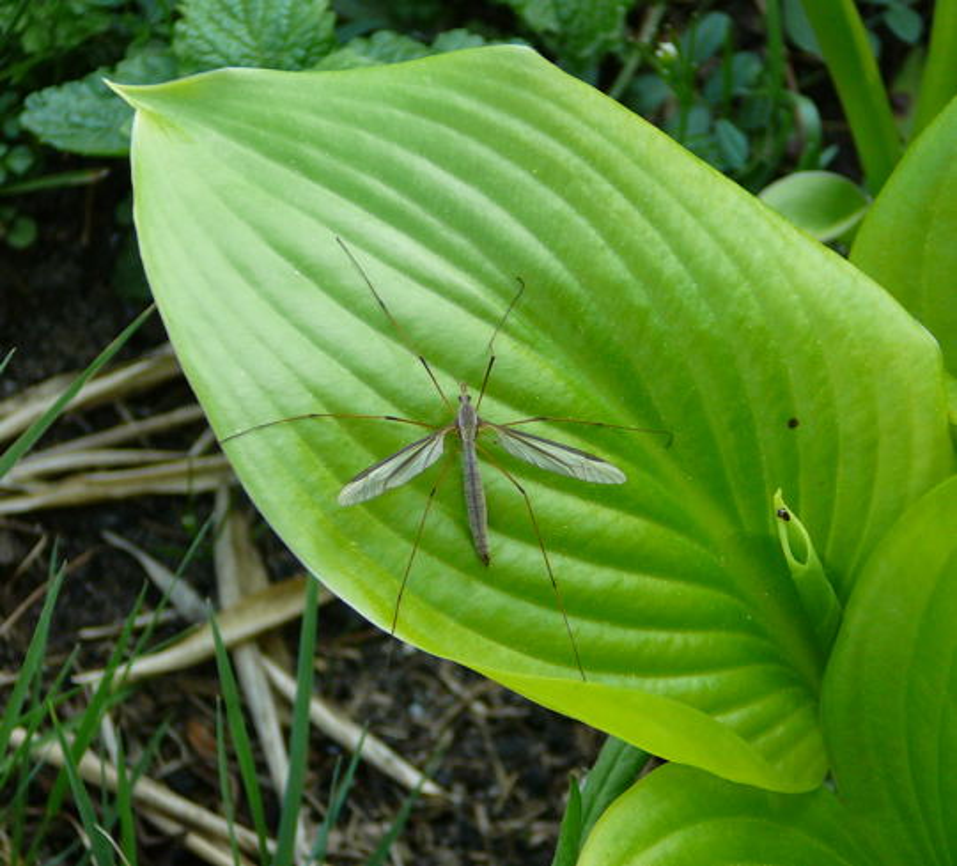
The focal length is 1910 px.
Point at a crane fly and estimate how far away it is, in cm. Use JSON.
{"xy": [470, 450], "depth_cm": 27.0}
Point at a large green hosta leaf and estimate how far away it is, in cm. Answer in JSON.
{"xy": [573, 346], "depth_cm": 28.3}
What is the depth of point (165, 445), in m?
0.39
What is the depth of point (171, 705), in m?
0.37
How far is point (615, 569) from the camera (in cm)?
28.3
